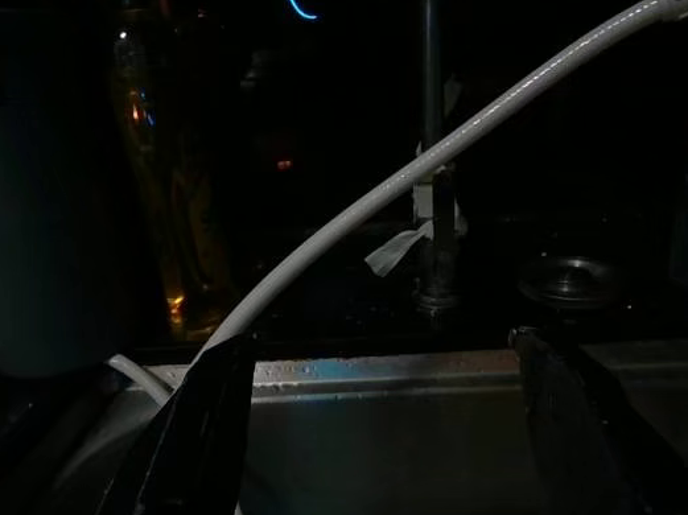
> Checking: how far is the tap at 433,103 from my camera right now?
35.8 centimetres
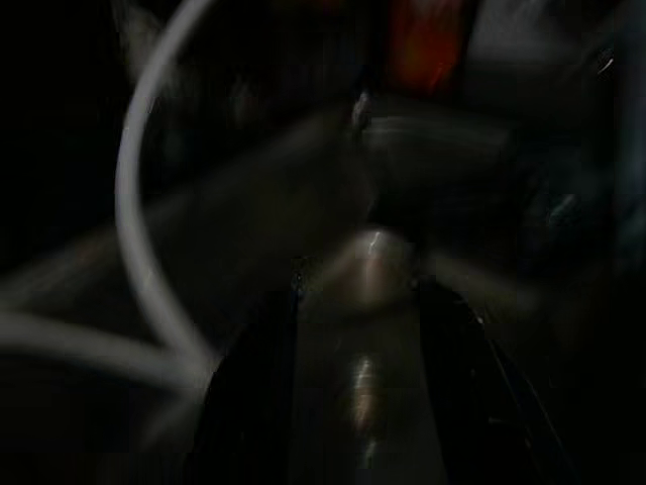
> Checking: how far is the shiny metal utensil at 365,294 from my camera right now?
55.8 centimetres
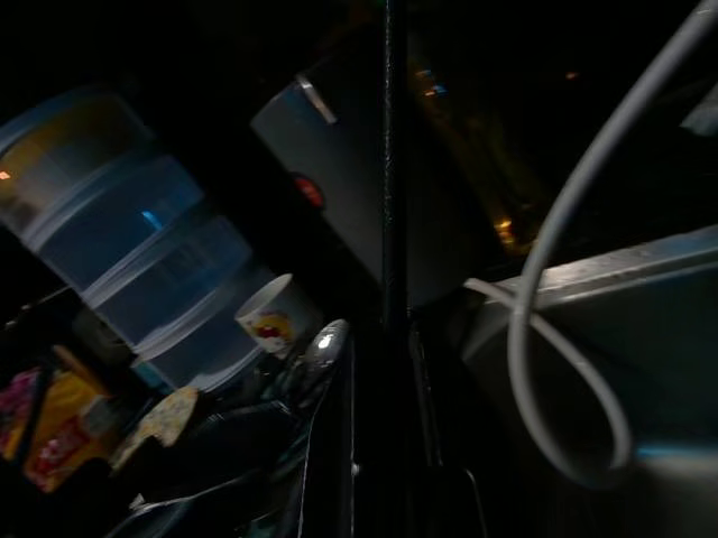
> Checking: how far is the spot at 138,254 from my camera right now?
57.0 centimetres
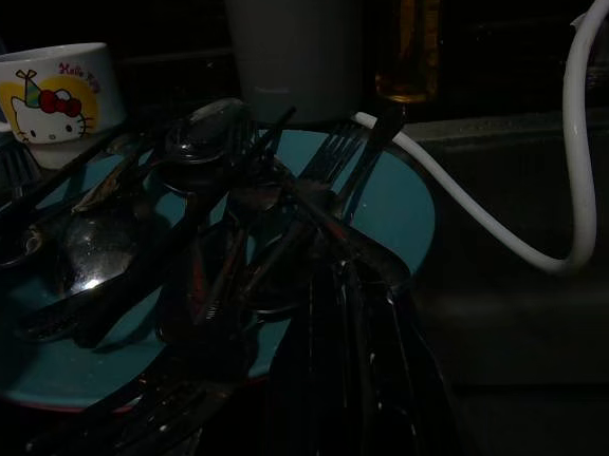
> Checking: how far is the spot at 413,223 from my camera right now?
18.0 centimetres
